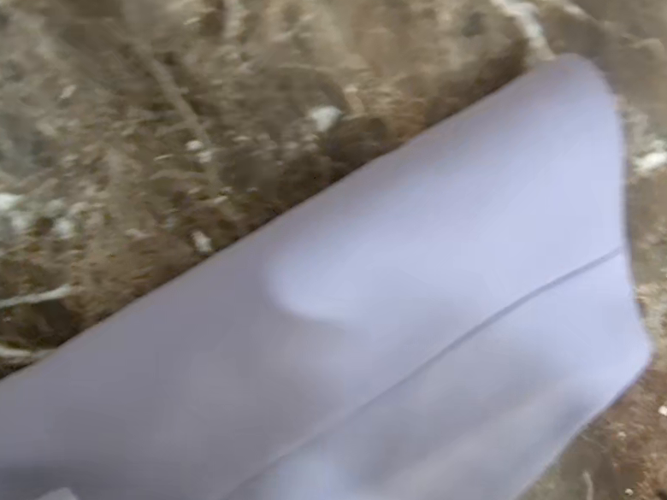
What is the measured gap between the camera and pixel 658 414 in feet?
1.059

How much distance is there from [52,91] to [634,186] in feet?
0.713

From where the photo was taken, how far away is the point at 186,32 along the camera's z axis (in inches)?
5.76

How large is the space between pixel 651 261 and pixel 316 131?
7.17 inches

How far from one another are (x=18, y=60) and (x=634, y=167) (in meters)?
0.221

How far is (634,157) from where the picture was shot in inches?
8.97

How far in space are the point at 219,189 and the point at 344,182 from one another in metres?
0.037

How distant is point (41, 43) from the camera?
0.446ft

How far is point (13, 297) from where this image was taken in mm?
160

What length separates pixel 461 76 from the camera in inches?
7.14

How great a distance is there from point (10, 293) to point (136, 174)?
0.044 meters

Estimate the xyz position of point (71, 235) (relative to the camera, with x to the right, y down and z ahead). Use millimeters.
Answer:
(-70, -4, 159)

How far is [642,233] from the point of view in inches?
9.84

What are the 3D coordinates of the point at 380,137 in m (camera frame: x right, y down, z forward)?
(0.016, -0.034, 0.180)

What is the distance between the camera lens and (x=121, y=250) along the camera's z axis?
0.165 meters

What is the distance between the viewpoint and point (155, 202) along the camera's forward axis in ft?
0.535

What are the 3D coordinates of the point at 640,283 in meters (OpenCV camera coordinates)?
(0.145, 0.014, 0.264)
